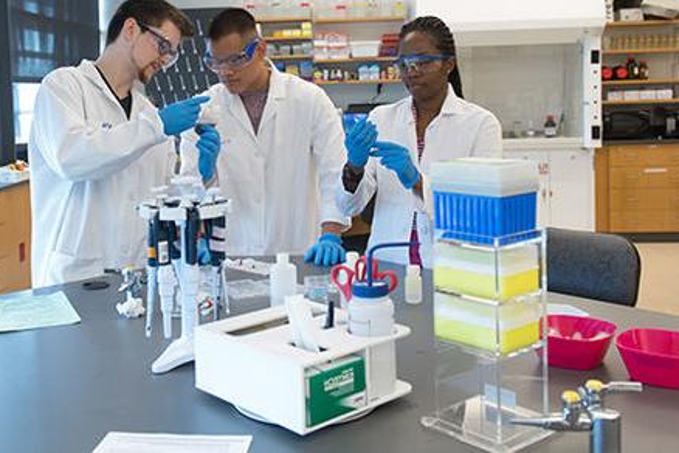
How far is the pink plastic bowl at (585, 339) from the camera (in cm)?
138.1
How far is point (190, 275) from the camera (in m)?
1.612
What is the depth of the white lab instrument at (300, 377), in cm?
119.9
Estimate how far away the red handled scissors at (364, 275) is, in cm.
143.0
